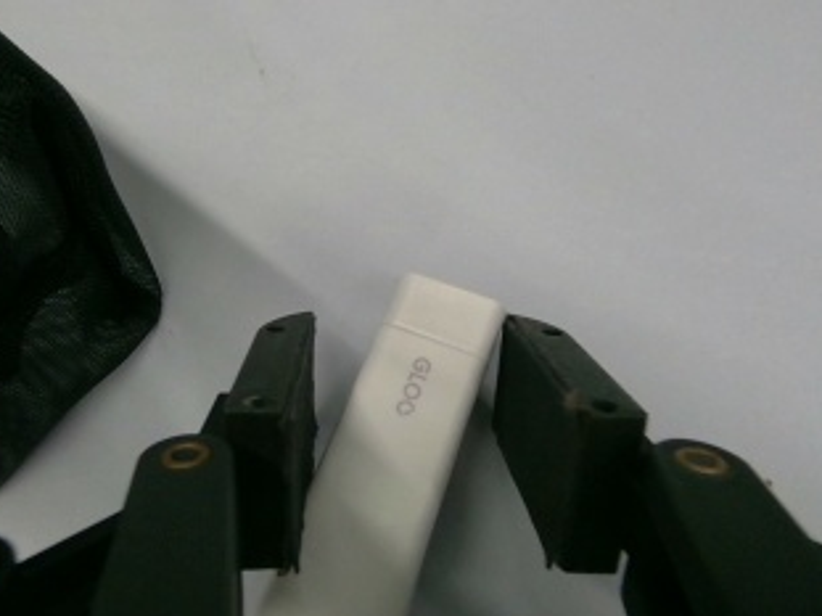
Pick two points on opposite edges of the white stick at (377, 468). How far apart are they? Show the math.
True size ≈ 1.7 cm
Edges: (327, 451), (445, 491)
Size in the image = √((445 − 327)² + (491 − 451)²) = 125 px
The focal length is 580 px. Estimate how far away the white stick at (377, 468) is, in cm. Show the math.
Depth = focal length × true size ÷ size in the image = 580 × 1.7 ÷ 125 = 7.9 cm
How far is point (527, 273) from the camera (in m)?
0.123
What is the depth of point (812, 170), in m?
0.132
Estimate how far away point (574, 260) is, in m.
0.124
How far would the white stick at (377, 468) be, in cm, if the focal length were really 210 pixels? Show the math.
Depth = focal length × true size ÷ size in the image = 210 × 1.7 ÷ 125 = 2.9 cm
